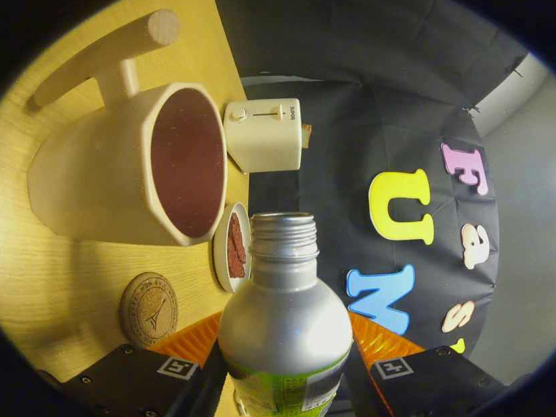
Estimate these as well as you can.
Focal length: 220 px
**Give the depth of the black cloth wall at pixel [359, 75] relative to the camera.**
roughly 28.6 inches

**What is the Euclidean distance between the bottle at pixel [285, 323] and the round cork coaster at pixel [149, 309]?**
roughly 5.1 inches

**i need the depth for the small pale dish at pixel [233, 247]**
roughly 14.0 inches

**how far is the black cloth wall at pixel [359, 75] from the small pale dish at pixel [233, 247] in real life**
roughly 36.2 inches

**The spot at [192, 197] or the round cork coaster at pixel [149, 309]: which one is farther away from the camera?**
the round cork coaster at pixel [149, 309]

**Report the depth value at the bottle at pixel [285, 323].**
roughly 2.9 inches

